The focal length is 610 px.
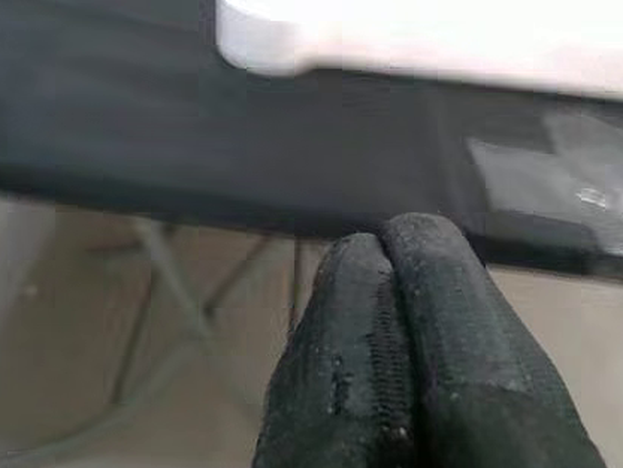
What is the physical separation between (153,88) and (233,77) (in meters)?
0.048

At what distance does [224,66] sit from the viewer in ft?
1.181

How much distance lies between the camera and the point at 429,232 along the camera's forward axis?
0.272 ft

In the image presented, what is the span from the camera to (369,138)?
332 millimetres

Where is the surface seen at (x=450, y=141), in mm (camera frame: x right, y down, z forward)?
(79, -53, 341)

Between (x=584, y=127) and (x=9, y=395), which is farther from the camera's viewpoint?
(x=9, y=395)

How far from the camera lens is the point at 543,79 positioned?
1.273 feet

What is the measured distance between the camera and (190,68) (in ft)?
1.158

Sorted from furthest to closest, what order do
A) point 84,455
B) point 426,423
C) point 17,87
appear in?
point 84,455
point 17,87
point 426,423

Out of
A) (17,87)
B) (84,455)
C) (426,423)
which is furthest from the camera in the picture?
(84,455)

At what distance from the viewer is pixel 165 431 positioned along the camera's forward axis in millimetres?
885

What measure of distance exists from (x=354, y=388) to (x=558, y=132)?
340 millimetres

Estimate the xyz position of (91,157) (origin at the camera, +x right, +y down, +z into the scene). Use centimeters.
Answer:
(-10.4, -3.7, 29.4)

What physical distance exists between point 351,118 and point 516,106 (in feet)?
0.371

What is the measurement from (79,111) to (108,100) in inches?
0.64

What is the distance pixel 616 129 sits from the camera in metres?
0.365

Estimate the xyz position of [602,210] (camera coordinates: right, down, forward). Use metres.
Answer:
(0.155, -0.013, 0.314)

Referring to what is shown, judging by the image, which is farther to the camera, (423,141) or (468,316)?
(423,141)

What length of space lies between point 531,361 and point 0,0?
40.9 centimetres

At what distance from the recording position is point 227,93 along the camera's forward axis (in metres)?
0.340

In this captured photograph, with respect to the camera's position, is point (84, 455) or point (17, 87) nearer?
point (17, 87)

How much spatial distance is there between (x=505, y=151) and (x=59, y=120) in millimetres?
238

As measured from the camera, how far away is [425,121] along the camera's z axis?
351mm
